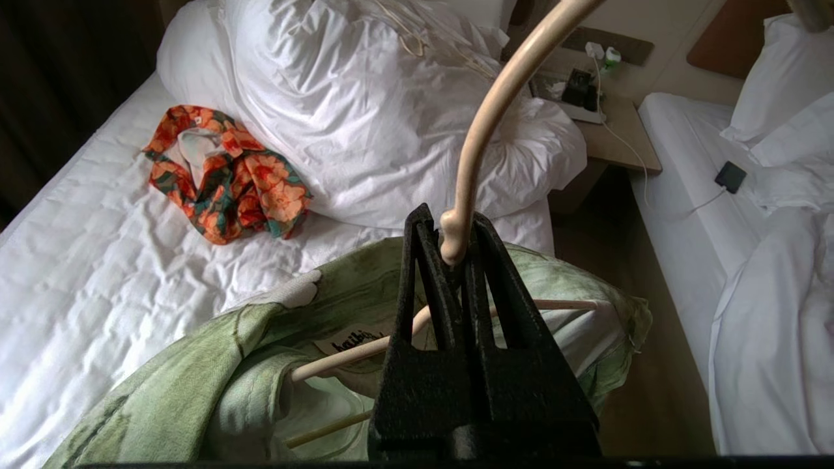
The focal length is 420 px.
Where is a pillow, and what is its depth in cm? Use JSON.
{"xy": [791, 73], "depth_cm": 138.8}
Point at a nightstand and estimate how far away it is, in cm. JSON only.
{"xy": [609, 152], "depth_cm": 150.2}
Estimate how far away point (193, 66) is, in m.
1.036
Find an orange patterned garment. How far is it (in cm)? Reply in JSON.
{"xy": [238, 191], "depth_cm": 87.5}
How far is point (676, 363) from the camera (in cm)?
140.5
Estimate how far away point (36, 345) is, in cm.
71.0
